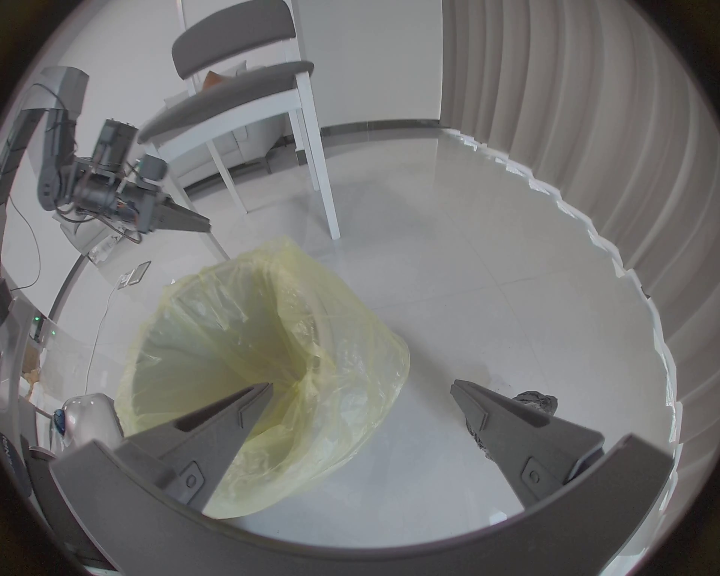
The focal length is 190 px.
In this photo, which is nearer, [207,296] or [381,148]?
[207,296]

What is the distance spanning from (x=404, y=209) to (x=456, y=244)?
22.7cm

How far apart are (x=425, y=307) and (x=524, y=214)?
0.62m

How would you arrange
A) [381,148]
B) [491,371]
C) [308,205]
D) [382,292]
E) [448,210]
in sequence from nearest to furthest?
[491,371]
[382,292]
[448,210]
[308,205]
[381,148]

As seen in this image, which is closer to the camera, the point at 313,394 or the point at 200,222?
the point at 313,394

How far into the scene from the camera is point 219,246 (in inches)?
18.25

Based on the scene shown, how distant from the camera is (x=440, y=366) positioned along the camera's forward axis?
1.076 feet

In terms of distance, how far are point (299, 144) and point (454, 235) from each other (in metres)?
1.01

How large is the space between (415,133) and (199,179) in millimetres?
1681

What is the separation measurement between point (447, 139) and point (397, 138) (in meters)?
0.41

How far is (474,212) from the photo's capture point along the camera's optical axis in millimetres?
600

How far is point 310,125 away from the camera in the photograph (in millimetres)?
316

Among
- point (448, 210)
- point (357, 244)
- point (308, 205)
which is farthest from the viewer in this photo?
point (308, 205)

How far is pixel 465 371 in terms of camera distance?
31.7cm

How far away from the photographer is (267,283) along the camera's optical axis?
18.2 cm

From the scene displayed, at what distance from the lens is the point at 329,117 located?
1.34m

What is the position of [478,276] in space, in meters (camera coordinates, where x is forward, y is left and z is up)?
(0.438, -0.294, 0.030)

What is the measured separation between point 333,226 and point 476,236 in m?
0.42

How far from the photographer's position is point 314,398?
0.10 meters

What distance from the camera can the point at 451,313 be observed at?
389 mm

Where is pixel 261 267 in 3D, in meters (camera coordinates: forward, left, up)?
(0.179, 0.098, 0.021)

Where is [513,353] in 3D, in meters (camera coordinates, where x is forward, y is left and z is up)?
(0.318, -0.309, -0.130)

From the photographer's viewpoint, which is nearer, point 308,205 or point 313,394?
point 313,394
